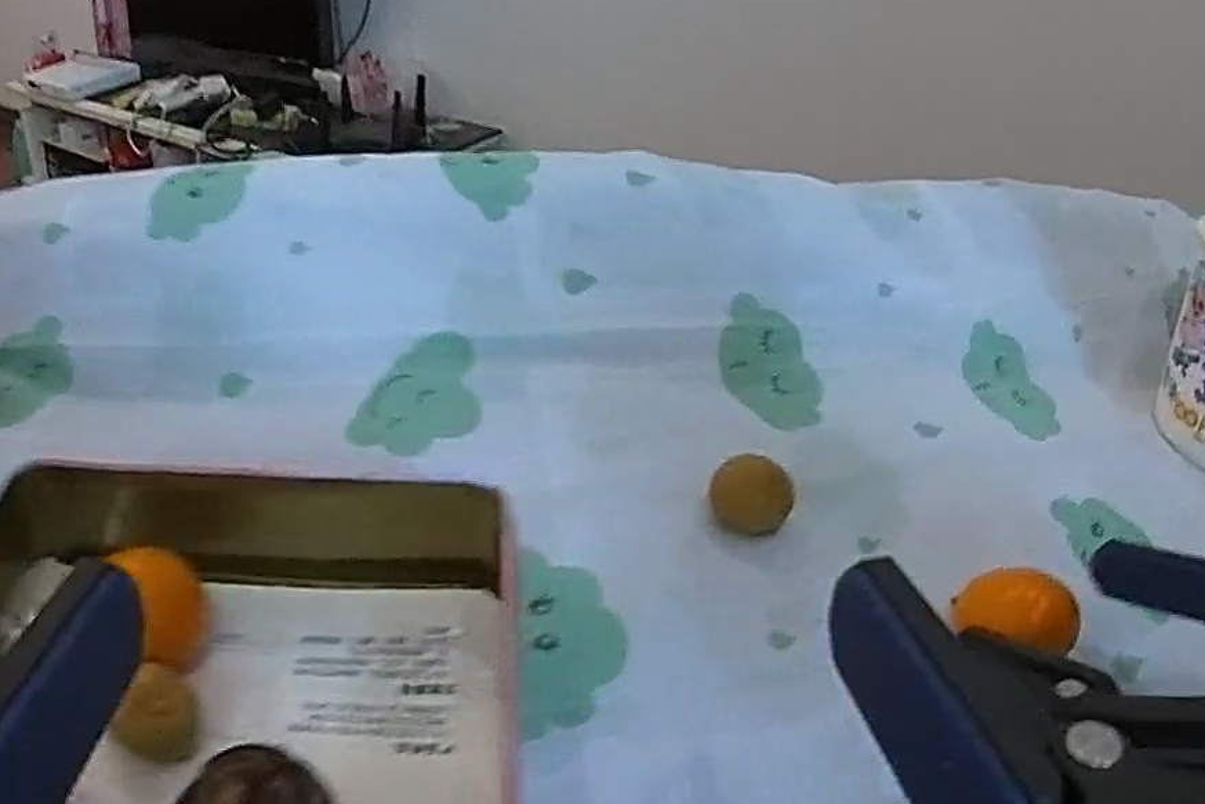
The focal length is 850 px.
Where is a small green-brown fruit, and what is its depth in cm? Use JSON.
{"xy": [752, 496], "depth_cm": 26.0}
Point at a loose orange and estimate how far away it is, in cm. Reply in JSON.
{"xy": [1019, 609], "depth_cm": 19.6}
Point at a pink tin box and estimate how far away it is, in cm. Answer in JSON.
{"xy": [504, 710], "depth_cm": 20.1}
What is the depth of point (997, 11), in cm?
100.3
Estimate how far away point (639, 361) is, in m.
0.341
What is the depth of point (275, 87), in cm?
168.4
